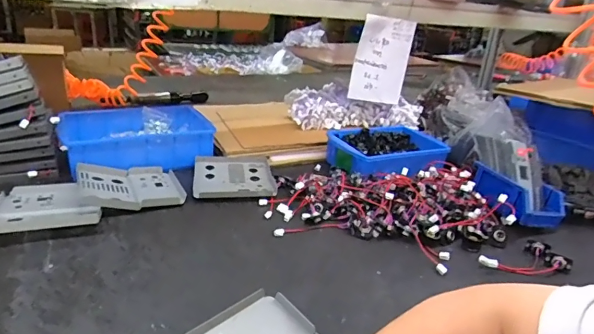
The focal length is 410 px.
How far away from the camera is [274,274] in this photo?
1.902 feet

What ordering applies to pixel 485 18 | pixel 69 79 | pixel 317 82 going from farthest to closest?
pixel 317 82 → pixel 485 18 → pixel 69 79

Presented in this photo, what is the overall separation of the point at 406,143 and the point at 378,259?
19.16 inches

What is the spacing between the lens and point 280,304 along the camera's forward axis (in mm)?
498

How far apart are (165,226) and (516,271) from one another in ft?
1.866

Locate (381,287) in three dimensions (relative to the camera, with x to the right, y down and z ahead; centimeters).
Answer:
(12.0, 17.2, 58.6)

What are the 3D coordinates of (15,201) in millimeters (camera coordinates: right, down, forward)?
(-475, 59, 713)

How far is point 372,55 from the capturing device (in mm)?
1087

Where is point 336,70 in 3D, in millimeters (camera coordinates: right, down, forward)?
(235, -565, 2425)

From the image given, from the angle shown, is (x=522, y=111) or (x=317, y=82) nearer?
(x=522, y=111)

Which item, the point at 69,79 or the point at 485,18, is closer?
the point at 69,79

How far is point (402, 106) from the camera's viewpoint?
116.4 centimetres

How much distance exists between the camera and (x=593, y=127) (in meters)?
1.145

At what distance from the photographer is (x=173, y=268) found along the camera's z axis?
0.587 metres

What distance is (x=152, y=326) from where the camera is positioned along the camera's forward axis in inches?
19.00

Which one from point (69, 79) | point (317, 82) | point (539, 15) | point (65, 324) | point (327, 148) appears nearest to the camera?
point (65, 324)

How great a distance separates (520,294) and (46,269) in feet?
1.851

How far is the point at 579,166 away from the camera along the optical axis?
103.8 cm

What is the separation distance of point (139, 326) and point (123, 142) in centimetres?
43.1

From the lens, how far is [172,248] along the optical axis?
2.055 feet

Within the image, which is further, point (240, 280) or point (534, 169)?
point (534, 169)

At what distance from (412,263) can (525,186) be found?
0.326 m

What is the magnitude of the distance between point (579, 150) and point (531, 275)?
0.682 m
